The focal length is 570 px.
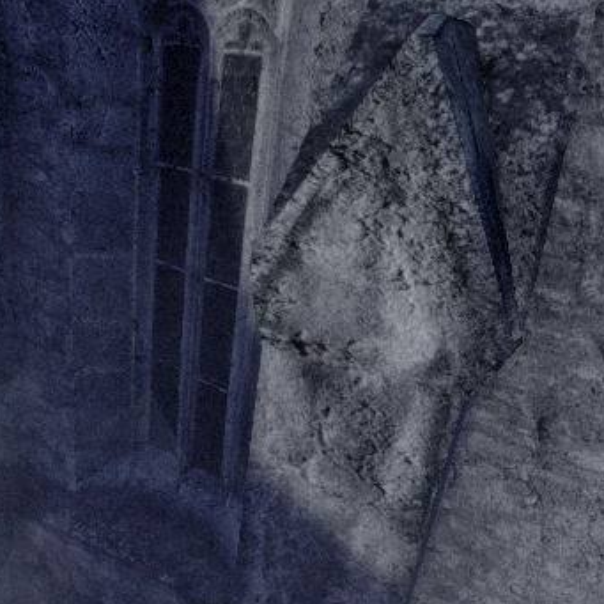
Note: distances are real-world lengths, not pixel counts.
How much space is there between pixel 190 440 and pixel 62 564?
1.31 metres

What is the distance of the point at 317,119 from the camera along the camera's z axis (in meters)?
1.50

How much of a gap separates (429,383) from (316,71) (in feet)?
5.26

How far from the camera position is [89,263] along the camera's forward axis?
3.31m

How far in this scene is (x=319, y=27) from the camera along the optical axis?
2.33 meters

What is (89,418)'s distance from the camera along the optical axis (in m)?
3.70

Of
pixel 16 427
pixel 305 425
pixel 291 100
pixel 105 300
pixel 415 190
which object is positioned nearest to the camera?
pixel 415 190

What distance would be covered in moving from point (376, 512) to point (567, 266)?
1.31 metres

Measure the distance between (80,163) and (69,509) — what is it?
2.30 m

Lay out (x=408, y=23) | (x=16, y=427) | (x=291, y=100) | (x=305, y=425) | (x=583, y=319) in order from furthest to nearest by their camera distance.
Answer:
(x=16, y=427) > (x=291, y=100) > (x=583, y=319) > (x=408, y=23) > (x=305, y=425)

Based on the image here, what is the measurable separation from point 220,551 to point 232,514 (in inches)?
8.9

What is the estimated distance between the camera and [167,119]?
10.2ft

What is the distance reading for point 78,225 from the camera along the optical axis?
3.21 meters

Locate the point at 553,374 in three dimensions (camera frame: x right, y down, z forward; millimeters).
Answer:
(1035, 300, 2331)

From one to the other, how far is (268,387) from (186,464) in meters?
2.51

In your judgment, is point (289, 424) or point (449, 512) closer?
point (289, 424)

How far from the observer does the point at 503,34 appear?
149cm

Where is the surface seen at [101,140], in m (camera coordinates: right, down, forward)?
(-1.08, -0.87, 3.07)

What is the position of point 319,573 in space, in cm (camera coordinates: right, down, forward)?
(5, 76, 158)

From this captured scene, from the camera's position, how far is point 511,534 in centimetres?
261

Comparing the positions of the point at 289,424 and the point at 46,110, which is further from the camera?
the point at 46,110

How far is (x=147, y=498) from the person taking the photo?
3711 mm

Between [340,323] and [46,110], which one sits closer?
[340,323]
